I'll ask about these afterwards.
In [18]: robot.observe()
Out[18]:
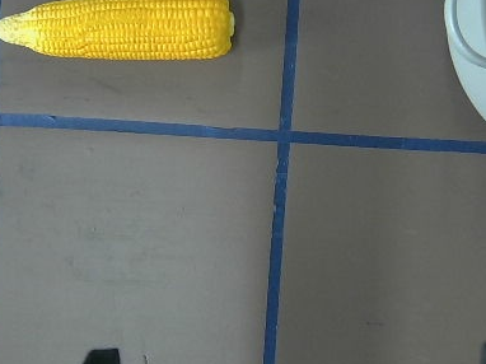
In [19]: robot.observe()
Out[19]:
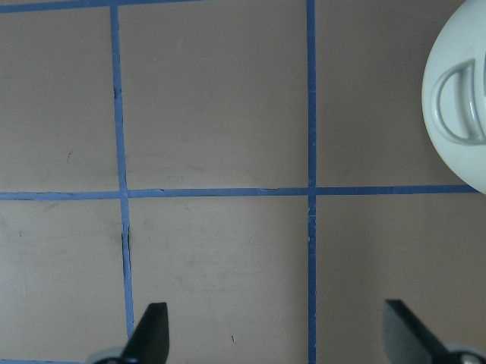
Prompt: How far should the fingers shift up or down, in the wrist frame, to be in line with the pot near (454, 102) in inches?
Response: up: 4.4

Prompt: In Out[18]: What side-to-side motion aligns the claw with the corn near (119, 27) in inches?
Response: left: 4.3

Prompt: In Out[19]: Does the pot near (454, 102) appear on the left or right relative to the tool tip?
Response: right

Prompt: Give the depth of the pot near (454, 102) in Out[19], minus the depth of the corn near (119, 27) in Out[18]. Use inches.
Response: -4.9

